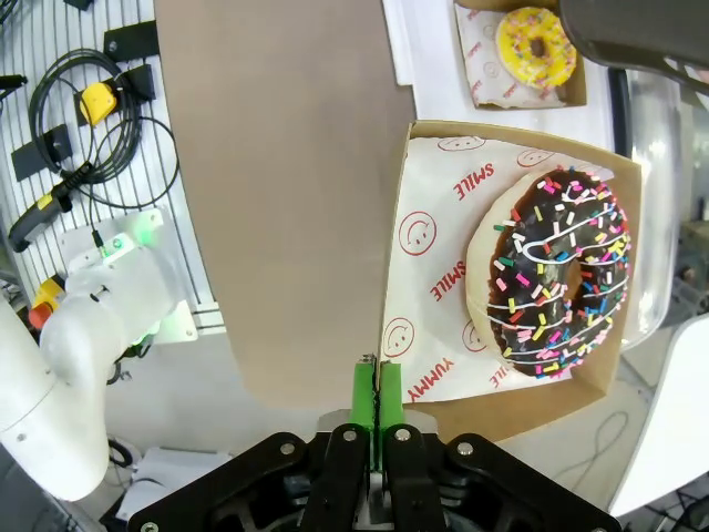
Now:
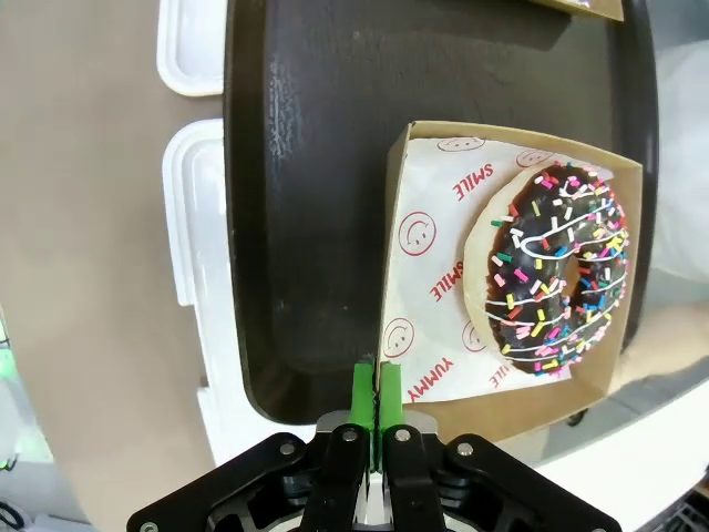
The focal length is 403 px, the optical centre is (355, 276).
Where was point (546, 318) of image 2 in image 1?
moved
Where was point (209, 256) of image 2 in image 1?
[424, 43]
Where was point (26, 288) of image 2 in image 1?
[209, 97]
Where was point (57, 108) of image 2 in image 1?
out of view
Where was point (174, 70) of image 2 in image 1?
out of view
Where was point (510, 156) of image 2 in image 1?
moved
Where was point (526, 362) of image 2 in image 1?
moved
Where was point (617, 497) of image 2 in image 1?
out of view
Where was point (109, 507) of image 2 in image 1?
[277, 362]
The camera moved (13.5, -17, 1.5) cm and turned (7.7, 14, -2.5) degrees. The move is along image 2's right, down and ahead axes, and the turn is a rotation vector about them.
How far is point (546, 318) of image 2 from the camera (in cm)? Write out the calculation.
In image 1: it moved, so can't triangulate
Depth by eye ≈ 14.4 cm
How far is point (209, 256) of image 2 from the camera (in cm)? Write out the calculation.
In image 1: (424, 43)
Lens distortion: too large to triangulate
Depth by eye ≈ 39.2 cm
